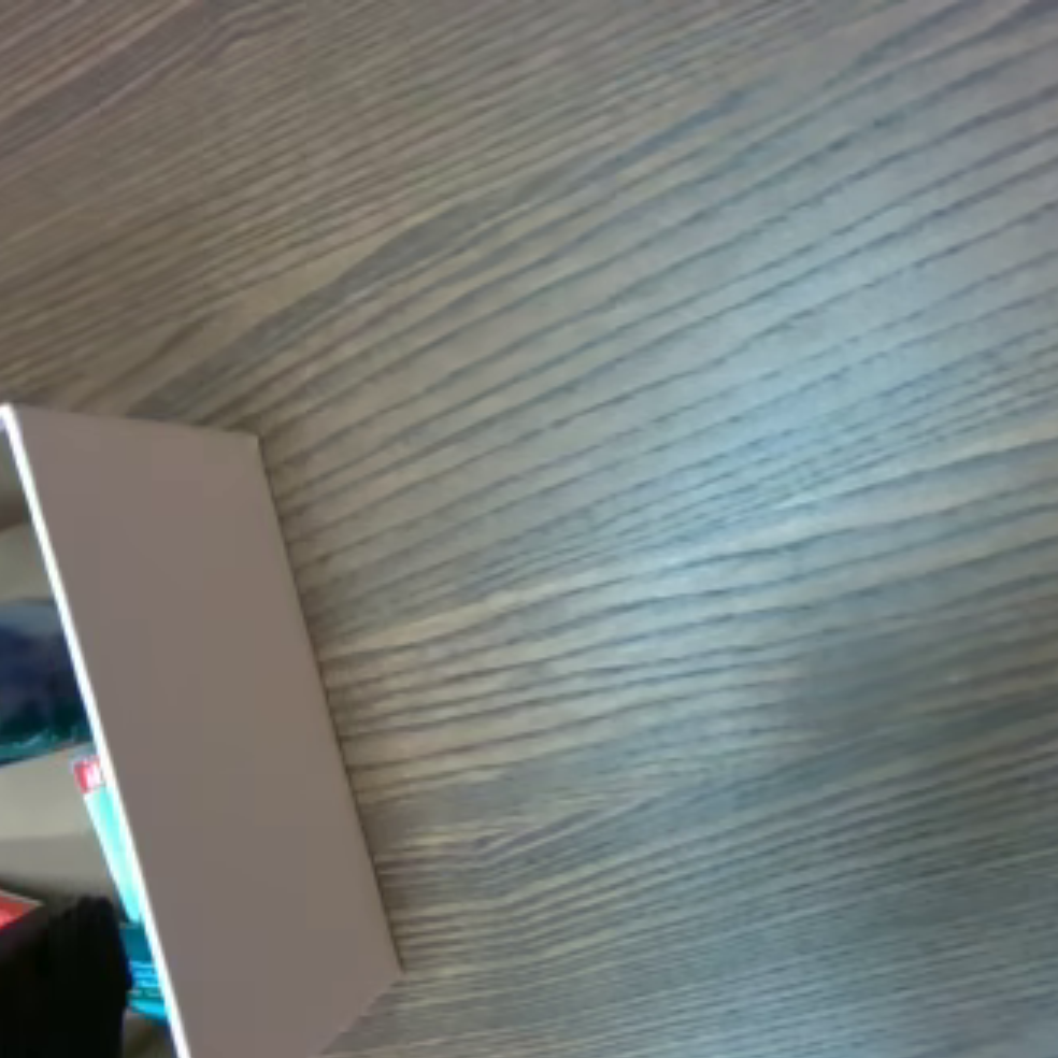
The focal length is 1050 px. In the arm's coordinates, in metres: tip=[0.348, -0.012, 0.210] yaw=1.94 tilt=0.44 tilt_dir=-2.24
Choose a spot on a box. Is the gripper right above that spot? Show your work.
Box: pixel (104, 514)
Going straight down, the gripper lands at: (782, 657)
Error right in the image ≈ -0.168 m
Error up in the image ≈ 0.040 m
Image right, in the arm's axes = (cos(yaw), sin(yaw)) = (cos(1.94), sin(1.94)) = (-0.361, 0.933)
Image up, in the arm's axes = (-sin(yaw), cos(yaw)) = (-0.933, -0.361)
Move = error right × image right + error up × image up = -0.168 × (-0.361, 0.933) + 0.040 × (-0.933, -0.361) = (0.023, -0.171) m
New position = tip + move = (0.348, -0.012) + (0.023, -0.171) = (0.371, -0.183) m
Length of the move = √(0.023² + (-0.171)²) = 0.173 m
Lined up (within 0.02 m)? 0.173 ≥ 0.02, so no
